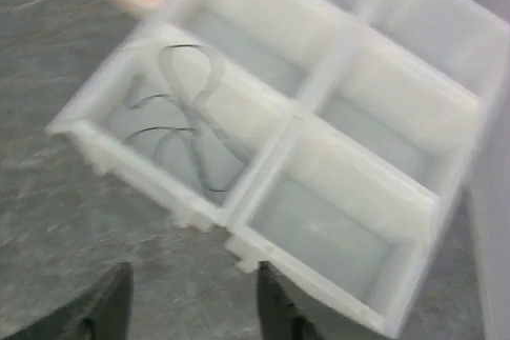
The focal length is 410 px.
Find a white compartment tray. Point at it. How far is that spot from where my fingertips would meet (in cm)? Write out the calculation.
Where the fingertips would meet: at (192, 274), depth: about 14.9 cm
White compartment tray: at (309, 115), depth: about 35.3 cm
Ahead = object depth - fingertip depth = 35.3 - 14.9 = 20.4 cm
Right of the fingertips: about 9.7 cm
Down from the fingertips: about -11.1 cm
Total distance = sqrt(ahead^2 + right^2 + down^2) = sqrt(20.4^2 + 9.7^2 + (-11.1)^2) = 25.2 cm
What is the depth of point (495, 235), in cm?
46.1
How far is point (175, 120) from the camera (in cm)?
41.0
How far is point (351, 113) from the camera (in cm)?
45.3
